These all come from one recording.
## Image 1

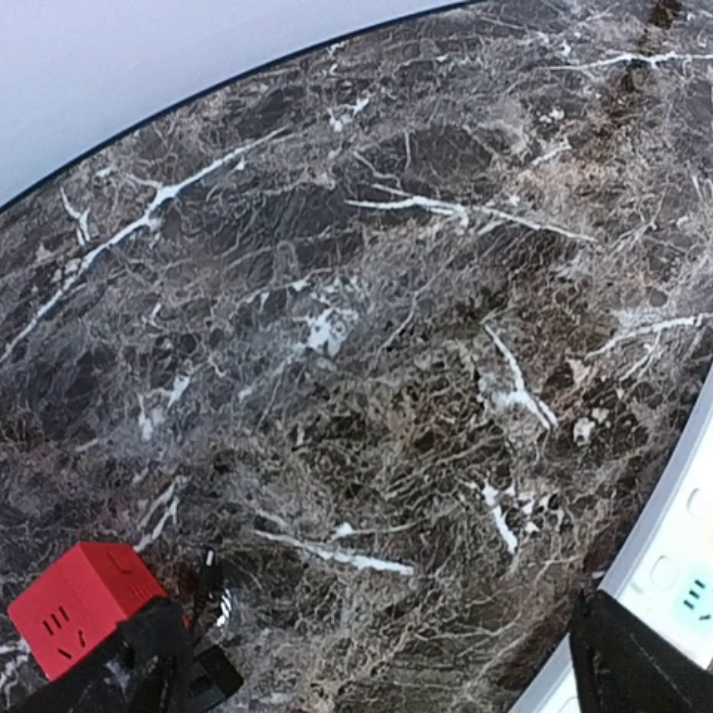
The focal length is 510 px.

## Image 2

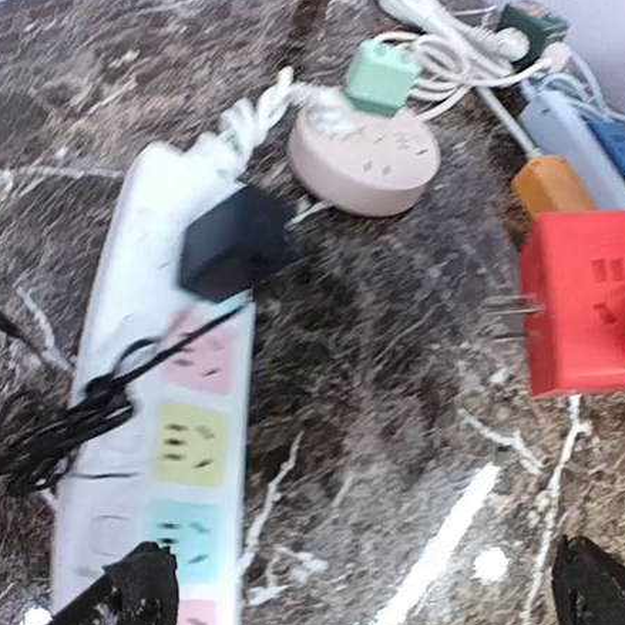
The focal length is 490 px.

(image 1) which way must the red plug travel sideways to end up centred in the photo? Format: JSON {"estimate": "right"}
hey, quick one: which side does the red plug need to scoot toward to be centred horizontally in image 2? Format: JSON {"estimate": "left"}
